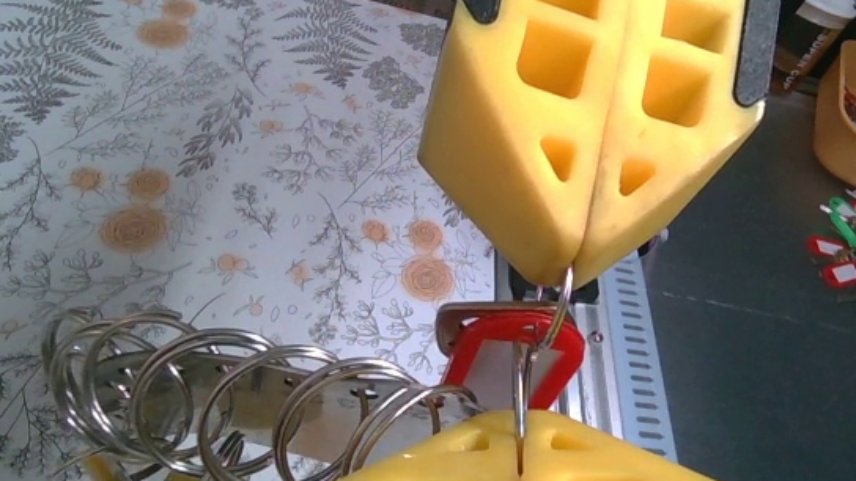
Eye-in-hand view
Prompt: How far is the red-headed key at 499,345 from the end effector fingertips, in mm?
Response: 18 millimeters

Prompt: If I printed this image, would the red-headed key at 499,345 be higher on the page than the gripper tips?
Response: yes

